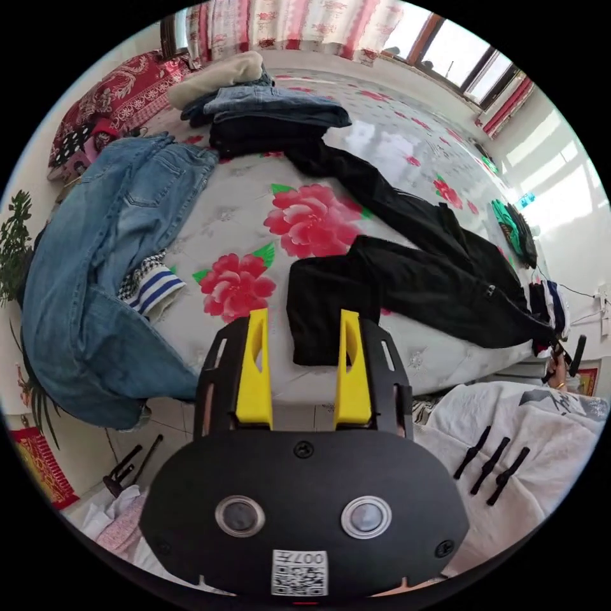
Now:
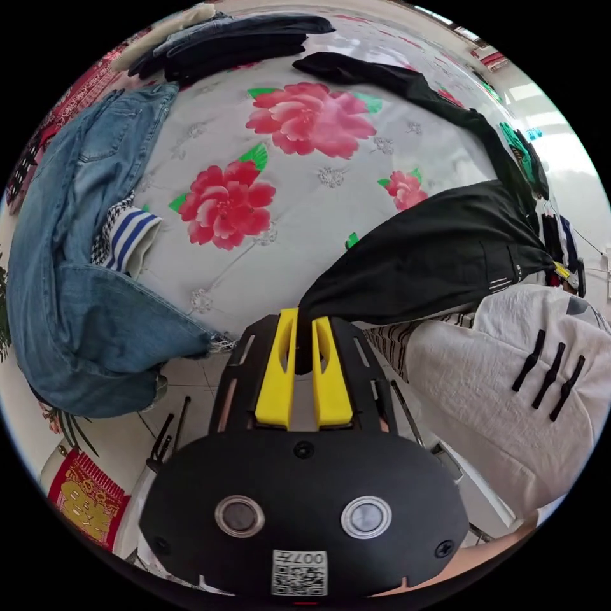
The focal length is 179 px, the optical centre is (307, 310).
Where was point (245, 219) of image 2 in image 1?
[249, 304]
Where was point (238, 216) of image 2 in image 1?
[244, 300]
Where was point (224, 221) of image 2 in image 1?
[232, 302]
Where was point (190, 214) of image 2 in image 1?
[208, 288]
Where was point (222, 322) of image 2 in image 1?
hidden
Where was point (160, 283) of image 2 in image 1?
[172, 335]
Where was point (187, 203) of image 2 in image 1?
[207, 279]
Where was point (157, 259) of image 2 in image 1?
[174, 315]
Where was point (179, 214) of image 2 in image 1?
[199, 285]
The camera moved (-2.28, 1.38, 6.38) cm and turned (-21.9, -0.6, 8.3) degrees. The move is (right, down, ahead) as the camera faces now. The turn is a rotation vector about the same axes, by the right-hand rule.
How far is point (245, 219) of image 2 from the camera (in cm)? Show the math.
In image 1: (249, 304)
Lens distortion: too large to triangulate
Depth by eye ≈ 20.5 cm
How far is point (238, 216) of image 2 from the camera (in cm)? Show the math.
In image 1: (244, 300)
Lens distortion: too large to triangulate
Depth by eye ≈ 20.3 cm
